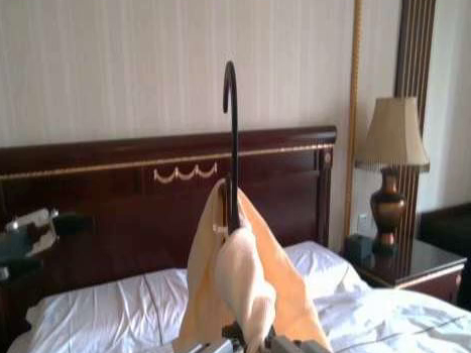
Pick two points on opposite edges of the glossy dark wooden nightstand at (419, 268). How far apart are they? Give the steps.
True size ≈ 56.2 cm
Edge pixels: (366, 257), (460, 277)
Apparent size = √((460 - 366)² + (277 - 257)²) = 96 px
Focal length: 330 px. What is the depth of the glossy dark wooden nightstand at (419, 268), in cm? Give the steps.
Depth = focal length × true size / apparent size = 330 × 56.2 / 96 = 193.2 cm
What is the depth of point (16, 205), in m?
1.45
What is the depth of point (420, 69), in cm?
231.0
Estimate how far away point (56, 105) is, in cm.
149.2
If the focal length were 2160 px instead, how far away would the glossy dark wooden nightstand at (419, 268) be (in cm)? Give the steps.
Depth = focal length × true size / apparent size = 2160 × 56.2 / 96 = 1264.5 cm
